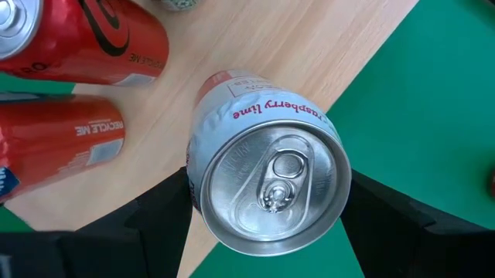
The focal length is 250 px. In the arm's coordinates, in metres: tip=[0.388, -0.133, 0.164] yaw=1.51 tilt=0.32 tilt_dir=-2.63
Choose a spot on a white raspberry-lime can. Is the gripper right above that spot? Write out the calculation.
White raspberry-lime can: at (267, 174)
Where the gripper would land: (270, 181)
Offset right in the picture ~ 0.001 m
Offset up in the picture ~ 0.008 m
Picture right, in the arm's axes = (cos(yaw), sin(yaw)) = (cos(1.51), sin(1.51)) = (0.061, 0.998)
Picture up, in the arm's axes = (-sin(yaw), cos(yaw)) = (-0.998, 0.061)
Move = offset right * picture right + offset up * picture up = 0.001 * (0.061, 0.998) + 0.008 * (-0.998, 0.061) = (-0.008, 0.001) m
New position = tip + move = (0.388, -0.133) + (-0.008, 0.001) = (0.380, -0.132) m
Length of the move = sqrt((-0.008)**2 + 0.001**2) = 0.008 m
Lined up (within 0.02 m)? 0.008 < 0.02, so yes
